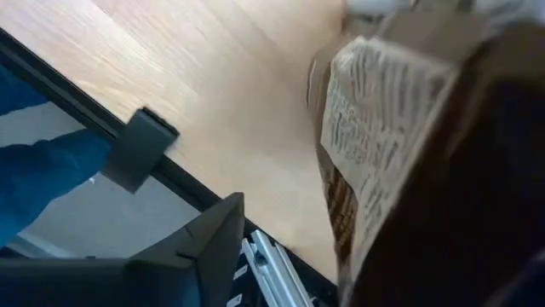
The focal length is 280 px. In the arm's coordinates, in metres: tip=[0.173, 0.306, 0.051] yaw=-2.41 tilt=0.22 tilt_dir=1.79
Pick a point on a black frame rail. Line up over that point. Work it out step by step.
Black frame rail: at (20, 60)
Spot straight below the gripper: (303, 140)
Offset right in the image ≈ -0.150 m
Offset up in the image ≈ 0.041 m
Image right, in the arm's axes = (cos(yaw), sin(yaw)) = (cos(-2.41), sin(-2.41)) = (-0.744, -0.668)
Image up, in the arm's axes = (-sin(yaw), cos(yaw)) = (0.668, -0.744)
Move = offset right × image right + offset up × image up = -0.150 × (-0.744, -0.668) + 0.041 × (0.668, -0.744) = (0.139, 0.070) m
Goal = tip + move = (0.173, 0.306) + (0.139, 0.070) = (0.312, 0.376) m
Length of the move = √(0.139² + 0.070²) = 0.156 m
Lined up before the move (within 0.02 m)? 0.156 ≥ 0.02, so no
